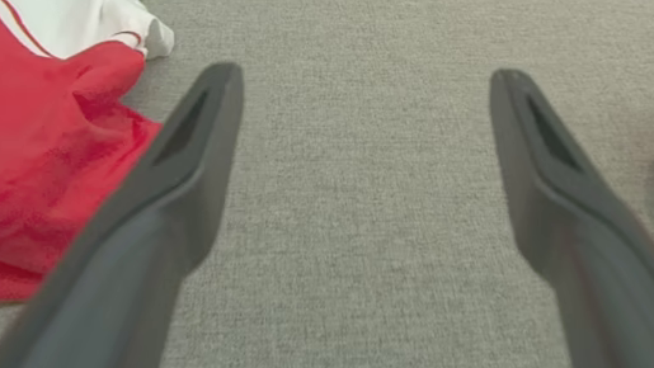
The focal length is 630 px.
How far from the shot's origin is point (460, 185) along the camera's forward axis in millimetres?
258

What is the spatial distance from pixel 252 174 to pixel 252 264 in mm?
41

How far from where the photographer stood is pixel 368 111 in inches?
11.18

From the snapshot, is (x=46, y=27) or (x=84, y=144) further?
(x=46, y=27)

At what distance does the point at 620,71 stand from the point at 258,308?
22.7 centimetres

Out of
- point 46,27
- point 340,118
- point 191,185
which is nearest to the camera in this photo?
point 191,185

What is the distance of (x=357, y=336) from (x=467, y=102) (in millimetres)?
131

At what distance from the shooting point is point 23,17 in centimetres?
30.0

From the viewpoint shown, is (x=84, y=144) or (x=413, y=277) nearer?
(x=84, y=144)

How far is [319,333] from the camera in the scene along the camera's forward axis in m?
0.215

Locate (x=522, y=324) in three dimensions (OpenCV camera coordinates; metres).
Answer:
(0.067, 0.047, 0.222)

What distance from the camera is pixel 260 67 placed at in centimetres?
30.2

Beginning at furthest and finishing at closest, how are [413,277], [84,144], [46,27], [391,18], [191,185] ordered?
[391,18]
[46,27]
[413,277]
[84,144]
[191,185]

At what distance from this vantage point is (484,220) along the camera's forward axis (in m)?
0.248

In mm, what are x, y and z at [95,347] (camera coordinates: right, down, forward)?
(-23, 16, 66)

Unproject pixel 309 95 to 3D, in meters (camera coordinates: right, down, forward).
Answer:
(-0.008, -0.041, 0.289)

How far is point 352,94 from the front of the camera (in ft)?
0.959

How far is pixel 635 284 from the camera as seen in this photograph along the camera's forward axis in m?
0.071

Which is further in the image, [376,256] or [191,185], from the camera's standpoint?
[376,256]

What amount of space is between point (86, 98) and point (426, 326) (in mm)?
139

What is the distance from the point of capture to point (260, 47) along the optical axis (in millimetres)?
312

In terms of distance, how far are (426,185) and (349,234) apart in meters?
0.041

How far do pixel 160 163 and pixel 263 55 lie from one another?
235 mm
